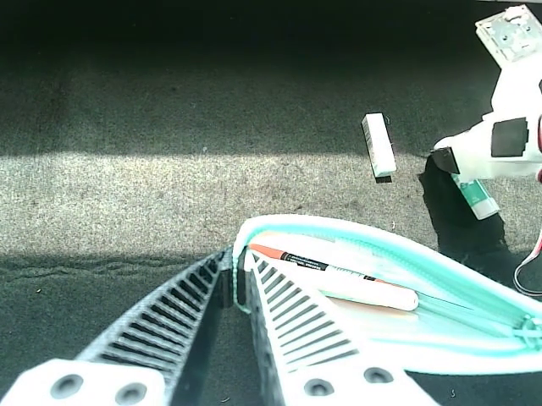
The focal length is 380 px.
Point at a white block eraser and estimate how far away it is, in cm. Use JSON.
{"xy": [378, 145], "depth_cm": 34.4}
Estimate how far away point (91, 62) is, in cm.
35.9
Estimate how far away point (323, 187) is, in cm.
33.6
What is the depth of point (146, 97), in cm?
35.2
